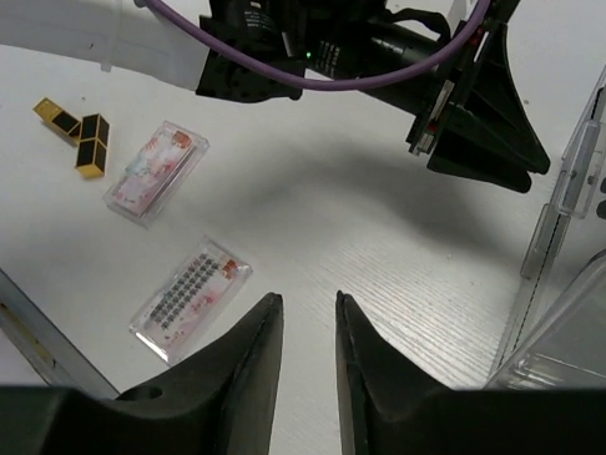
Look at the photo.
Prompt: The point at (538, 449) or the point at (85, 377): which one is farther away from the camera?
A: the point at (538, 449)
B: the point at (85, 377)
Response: B: the point at (85, 377)

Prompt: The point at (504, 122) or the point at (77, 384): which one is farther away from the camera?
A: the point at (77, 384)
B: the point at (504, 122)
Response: A: the point at (77, 384)

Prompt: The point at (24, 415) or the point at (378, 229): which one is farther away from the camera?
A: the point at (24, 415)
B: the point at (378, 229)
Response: B: the point at (378, 229)

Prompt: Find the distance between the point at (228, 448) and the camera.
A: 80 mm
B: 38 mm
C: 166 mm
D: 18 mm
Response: A: 80 mm

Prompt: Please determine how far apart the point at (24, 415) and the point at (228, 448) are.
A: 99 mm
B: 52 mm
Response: B: 52 mm

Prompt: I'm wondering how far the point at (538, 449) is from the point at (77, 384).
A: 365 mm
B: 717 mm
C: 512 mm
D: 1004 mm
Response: C: 512 mm

